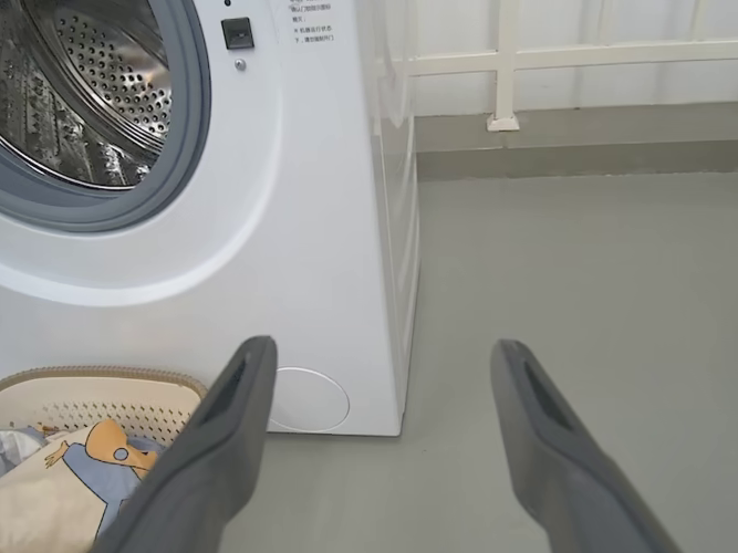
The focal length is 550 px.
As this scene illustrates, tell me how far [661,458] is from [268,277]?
44.3cm

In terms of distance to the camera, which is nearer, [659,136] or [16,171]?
[16,171]

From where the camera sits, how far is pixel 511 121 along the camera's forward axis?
116.9 centimetres

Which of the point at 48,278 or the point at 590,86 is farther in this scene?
the point at 590,86

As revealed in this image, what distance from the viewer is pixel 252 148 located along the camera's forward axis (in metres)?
0.44

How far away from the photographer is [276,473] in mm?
604

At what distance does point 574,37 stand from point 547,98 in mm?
168

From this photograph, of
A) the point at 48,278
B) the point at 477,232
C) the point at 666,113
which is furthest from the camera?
the point at 666,113

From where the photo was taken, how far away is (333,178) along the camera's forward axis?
426 mm

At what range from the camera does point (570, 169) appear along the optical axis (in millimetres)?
1159

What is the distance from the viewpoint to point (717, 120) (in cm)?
115.1

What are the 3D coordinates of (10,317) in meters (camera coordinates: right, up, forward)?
(-0.377, -0.044, 0.567)

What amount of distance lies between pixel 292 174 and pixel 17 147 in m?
0.32

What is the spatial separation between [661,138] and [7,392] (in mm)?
1184

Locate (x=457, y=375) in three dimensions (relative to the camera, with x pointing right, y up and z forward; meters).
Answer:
(0.111, -0.125, 0.697)

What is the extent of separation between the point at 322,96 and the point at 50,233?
1.037 feet

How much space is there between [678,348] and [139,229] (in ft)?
2.13

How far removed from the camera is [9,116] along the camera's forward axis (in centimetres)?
55.5

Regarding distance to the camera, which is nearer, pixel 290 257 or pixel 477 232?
pixel 290 257

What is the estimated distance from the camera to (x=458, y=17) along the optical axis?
1.12 metres

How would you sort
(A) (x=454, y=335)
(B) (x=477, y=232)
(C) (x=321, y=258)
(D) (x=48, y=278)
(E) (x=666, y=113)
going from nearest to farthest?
(C) (x=321, y=258) < (D) (x=48, y=278) < (A) (x=454, y=335) < (B) (x=477, y=232) < (E) (x=666, y=113)

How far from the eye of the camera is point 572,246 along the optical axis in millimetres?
931

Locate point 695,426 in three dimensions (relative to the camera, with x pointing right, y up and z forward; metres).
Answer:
(0.356, -0.164, 0.599)
